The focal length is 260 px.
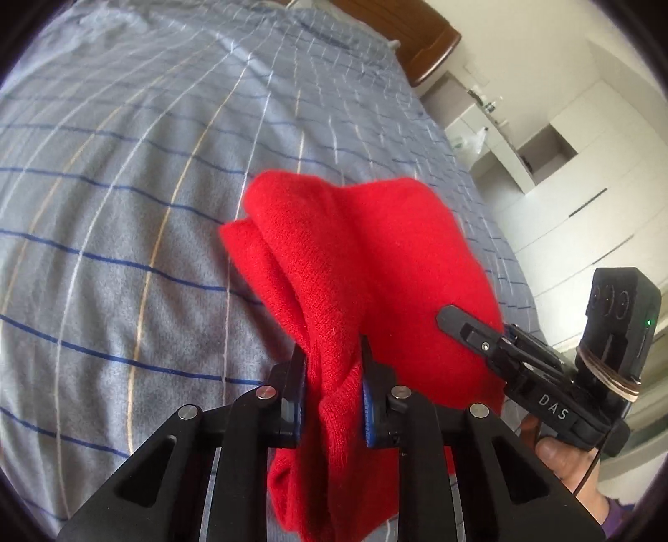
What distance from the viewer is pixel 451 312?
13.7 cm

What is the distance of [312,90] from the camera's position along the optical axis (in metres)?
0.36

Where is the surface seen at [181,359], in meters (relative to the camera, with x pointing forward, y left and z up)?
(0.111, 0.076, -0.042)

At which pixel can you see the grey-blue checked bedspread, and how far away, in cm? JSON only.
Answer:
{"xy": [125, 208], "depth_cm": 12.1}

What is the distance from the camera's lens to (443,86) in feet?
4.27

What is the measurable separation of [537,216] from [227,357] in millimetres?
2466

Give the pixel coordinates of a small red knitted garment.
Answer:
(359, 267)

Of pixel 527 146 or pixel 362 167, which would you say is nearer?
pixel 362 167

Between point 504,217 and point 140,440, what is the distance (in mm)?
2620

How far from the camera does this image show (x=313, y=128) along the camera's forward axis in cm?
28.1

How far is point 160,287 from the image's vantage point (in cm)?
12.0

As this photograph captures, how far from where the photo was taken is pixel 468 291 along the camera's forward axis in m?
0.18

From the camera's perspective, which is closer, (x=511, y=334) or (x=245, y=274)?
(x=245, y=274)

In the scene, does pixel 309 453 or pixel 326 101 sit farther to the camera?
pixel 326 101

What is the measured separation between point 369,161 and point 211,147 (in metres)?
0.20

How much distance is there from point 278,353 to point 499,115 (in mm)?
2477

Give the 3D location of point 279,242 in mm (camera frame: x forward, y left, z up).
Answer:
(115, 23, 16)

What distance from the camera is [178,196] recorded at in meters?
0.15

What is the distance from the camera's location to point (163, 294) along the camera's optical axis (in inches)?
4.72
